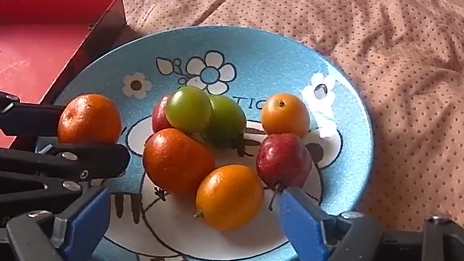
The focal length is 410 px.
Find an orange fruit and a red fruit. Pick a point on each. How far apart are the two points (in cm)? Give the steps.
Orange fruit: at (90, 119), depth ≈ 20.9 cm
Red fruit: at (282, 162), depth ≈ 21.0 cm
Gap in the image plane ≈ 10.5 cm
Depth gap = 21.0 − 20.9 = 0.1 cm
Straight-line distance = √(gap in the image plane² + depth gap²) = √(10.5² + 0.1²) = 10.5 cm
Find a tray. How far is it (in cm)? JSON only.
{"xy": [33, 43], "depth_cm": 36.6}
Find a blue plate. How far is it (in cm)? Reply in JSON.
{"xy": [156, 240], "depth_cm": 20.9}
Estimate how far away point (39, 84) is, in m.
0.318
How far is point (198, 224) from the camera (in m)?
0.214
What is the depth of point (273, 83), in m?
0.290
